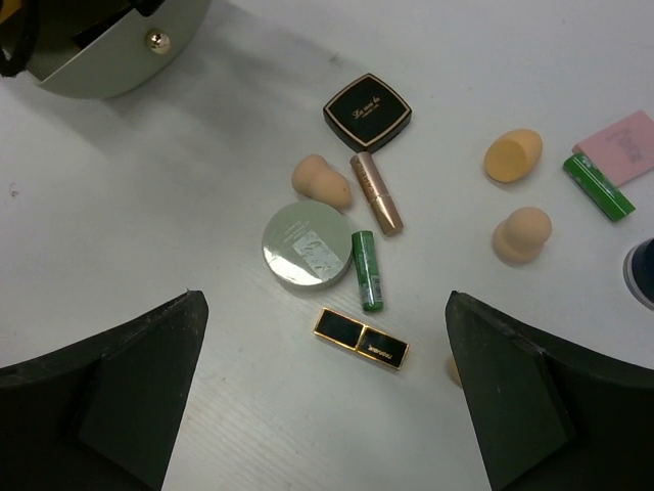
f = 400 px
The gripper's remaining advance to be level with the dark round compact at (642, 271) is 111 millimeters.
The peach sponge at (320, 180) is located 212 millimeters from the end effector's fingertips.
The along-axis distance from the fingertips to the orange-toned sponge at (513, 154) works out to 200 millimeters.
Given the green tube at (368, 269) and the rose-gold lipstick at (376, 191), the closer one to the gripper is the green tube.
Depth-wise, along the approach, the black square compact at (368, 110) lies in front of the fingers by 262 millimeters.
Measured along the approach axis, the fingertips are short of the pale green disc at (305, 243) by 138 millimeters.
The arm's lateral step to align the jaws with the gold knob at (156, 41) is 161 millimeters to the left.
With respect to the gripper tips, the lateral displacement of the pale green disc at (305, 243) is 16 millimeters to the left.
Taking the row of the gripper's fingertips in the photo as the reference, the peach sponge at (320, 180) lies above it.
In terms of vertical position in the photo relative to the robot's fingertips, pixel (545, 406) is further down.
